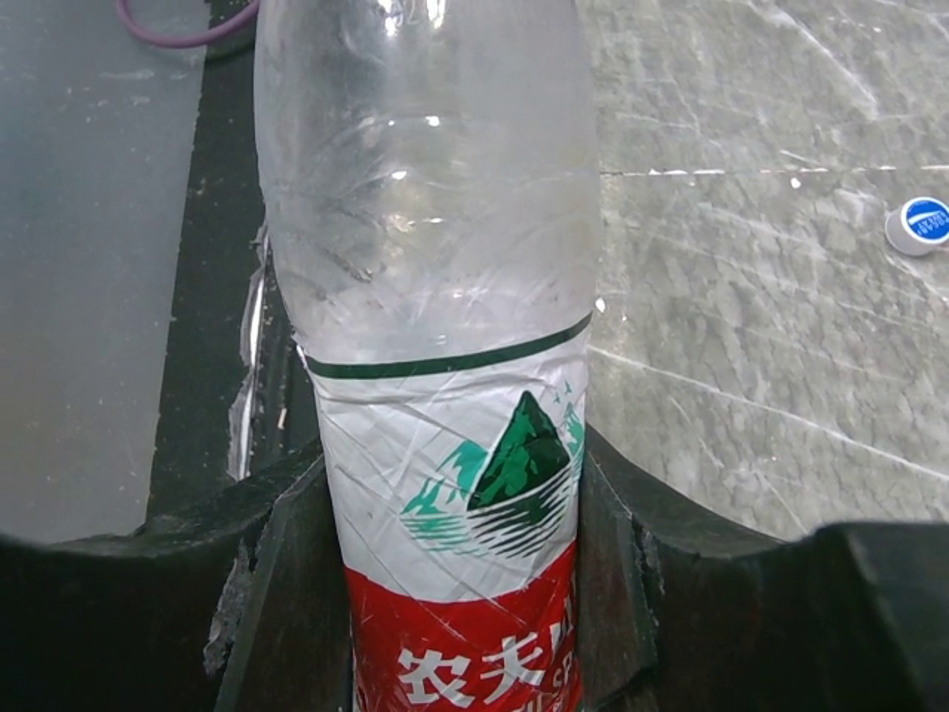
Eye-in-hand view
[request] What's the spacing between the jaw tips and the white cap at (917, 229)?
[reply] 314 mm in a straight line.
